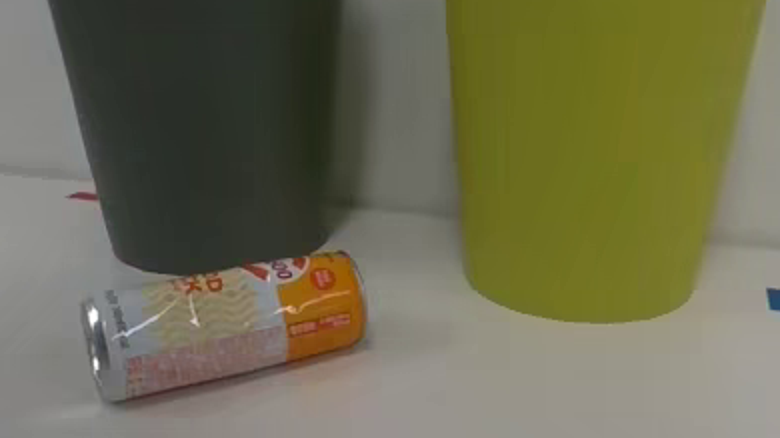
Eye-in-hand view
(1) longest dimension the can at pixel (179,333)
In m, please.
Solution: Estimated 0.133 m.
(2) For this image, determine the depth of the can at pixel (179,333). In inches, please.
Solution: Around 14.6 in.
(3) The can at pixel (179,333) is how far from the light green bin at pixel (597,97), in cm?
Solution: I get 24.2 cm.
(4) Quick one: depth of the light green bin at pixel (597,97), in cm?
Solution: I'd say 41.4 cm.
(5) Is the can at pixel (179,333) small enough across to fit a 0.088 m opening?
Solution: Yes.
